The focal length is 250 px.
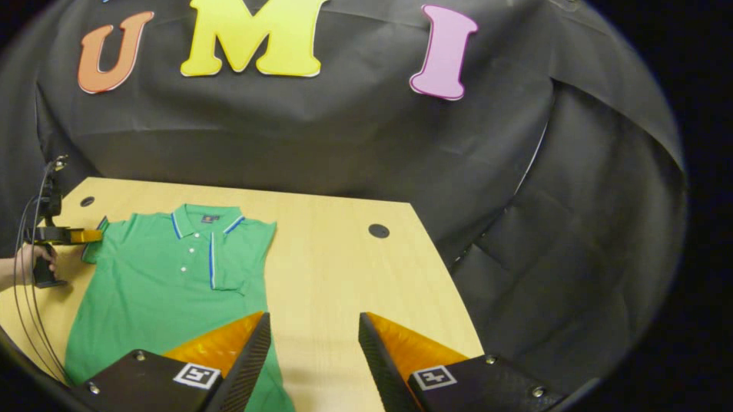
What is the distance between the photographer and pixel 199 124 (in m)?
0.494

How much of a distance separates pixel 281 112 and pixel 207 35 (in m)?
0.319

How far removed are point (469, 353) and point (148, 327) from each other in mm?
542

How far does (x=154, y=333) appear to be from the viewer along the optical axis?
0.730ft

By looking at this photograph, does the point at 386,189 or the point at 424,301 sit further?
the point at 386,189

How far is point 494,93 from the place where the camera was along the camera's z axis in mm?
559

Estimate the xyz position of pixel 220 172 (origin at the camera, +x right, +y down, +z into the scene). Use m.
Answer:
(-0.402, -0.110, 0.593)

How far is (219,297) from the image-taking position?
1.092ft

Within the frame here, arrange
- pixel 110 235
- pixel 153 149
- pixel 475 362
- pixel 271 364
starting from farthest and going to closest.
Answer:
pixel 153 149 → pixel 110 235 → pixel 271 364 → pixel 475 362

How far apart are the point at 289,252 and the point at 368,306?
20.3 cm

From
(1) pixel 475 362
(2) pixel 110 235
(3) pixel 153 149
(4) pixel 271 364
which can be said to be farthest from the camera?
(3) pixel 153 149

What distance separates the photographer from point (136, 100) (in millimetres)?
380

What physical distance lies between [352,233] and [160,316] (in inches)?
17.79

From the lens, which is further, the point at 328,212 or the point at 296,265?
the point at 328,212

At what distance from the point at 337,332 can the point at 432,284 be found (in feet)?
0.762

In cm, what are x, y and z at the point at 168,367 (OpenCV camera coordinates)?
(-6.7, 6.9, 4.8)

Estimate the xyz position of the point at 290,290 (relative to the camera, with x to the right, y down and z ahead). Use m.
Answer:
(-0.128, 0.169, 0.394)

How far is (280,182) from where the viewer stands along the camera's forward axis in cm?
65.4

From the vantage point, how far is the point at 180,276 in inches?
13.16

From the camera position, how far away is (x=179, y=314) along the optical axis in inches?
10.74

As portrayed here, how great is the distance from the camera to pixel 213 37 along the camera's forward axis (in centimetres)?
36.8

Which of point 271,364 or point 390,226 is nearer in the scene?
point 271,364

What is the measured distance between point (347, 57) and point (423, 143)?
12.45 inches
